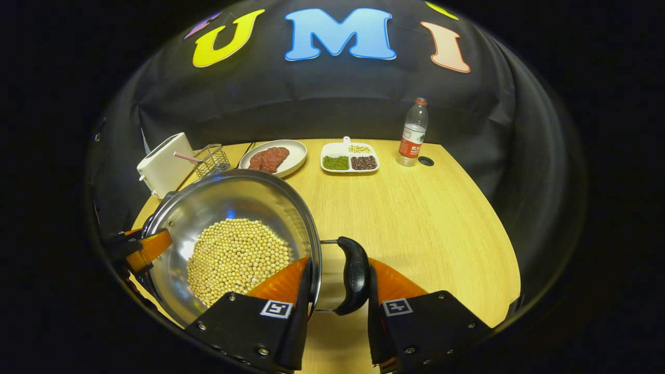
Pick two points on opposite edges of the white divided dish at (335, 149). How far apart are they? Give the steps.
True size ≈ 15.9 cm
Edges: (321, 154), (376, 154)
Size in the image = 376 − 321 = 55 px
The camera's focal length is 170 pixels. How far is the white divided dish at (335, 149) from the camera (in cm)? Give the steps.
Distance = focal length × true size / size in the image = 170 × 15.9 / 55 = 49.1 cm
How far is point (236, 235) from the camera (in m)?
0.205
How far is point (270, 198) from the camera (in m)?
0.201
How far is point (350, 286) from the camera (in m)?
0.098
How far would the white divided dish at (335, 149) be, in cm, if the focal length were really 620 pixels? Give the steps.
Distance = focal length × true size / size in the image = 620 × 15.9 / 55 = 179.2 cm
